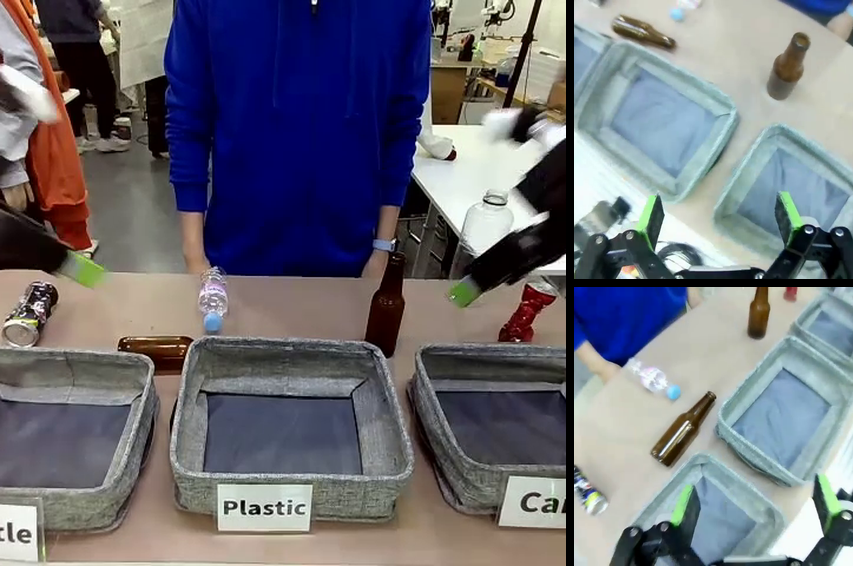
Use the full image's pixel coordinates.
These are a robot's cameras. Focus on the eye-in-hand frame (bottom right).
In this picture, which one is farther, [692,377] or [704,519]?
[692,377]

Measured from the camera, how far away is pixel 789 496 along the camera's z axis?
0.420m

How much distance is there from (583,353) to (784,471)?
0.612 metres

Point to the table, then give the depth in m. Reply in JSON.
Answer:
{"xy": [618, 426], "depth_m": 0.493}

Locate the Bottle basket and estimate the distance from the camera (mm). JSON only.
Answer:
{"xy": [717, 510], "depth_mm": 416}

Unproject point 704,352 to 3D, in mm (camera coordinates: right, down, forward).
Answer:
(-25, -202, 552)

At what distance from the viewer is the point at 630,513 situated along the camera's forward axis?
42.3 centimetres

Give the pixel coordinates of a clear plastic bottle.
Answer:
(652,380)

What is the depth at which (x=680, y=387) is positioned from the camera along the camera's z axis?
52.0cm

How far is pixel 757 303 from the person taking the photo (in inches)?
17.54

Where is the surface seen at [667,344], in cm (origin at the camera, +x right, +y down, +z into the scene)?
(-13.2, -23.8, 57.0)

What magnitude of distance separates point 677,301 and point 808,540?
0.835m

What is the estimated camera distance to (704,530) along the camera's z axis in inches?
15.88

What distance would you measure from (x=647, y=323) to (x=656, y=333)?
61 mm

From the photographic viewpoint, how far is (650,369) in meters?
0.525

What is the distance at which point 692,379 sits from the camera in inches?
20.65

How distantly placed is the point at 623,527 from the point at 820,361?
60.0 centimetres

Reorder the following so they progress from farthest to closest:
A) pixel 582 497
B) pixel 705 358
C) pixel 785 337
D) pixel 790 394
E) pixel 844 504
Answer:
pixel 705 358
pixel 790 394
pixel 785 337
pixel 582 497
pixel 844 504

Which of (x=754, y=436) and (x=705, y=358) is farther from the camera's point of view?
(x=705, y=358)

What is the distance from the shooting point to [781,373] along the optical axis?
1.666 feet
